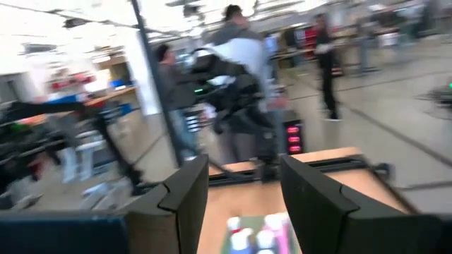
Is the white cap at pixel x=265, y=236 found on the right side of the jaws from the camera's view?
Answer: Yep.
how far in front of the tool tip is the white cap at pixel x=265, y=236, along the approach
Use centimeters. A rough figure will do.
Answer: About 26 cm.
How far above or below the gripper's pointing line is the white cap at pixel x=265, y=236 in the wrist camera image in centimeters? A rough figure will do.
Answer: Down 32 cm.
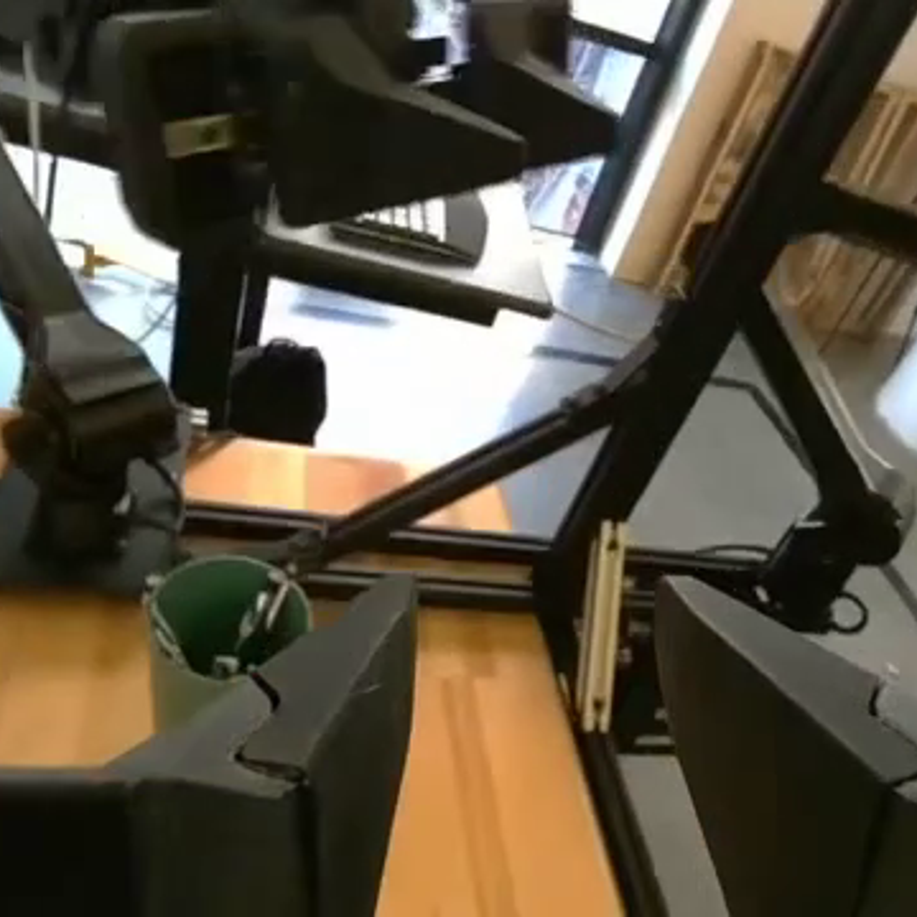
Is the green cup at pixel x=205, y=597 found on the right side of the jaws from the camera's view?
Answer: Nope.
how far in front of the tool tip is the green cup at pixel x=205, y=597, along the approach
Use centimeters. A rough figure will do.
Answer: About 31 cm.
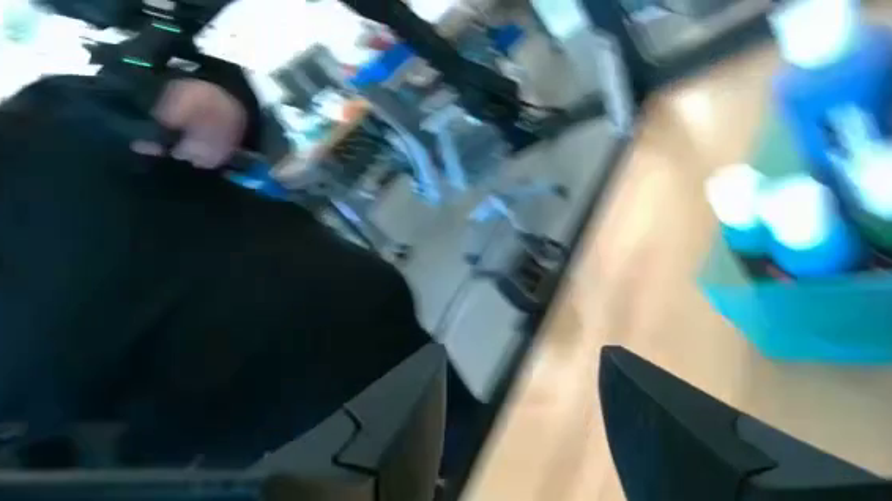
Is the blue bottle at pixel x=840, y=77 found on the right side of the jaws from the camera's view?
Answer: Yep.
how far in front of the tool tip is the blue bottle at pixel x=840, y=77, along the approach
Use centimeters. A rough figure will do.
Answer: About 14 cm.
